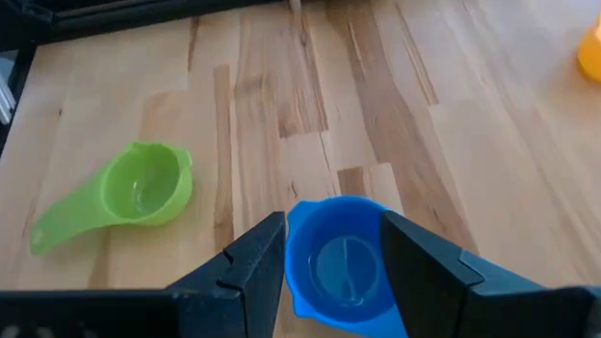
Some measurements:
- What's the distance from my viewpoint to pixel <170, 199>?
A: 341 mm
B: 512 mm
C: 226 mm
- C
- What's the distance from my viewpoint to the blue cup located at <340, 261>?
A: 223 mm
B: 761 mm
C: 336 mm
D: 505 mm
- A
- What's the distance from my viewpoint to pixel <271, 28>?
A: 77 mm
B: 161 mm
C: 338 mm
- C
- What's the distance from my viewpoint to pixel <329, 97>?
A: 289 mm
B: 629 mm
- A
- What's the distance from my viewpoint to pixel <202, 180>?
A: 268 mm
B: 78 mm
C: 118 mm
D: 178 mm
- A
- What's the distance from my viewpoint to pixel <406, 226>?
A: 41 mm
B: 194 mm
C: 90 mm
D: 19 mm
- C
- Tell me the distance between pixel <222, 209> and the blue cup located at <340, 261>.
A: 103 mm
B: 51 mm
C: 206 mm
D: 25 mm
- A
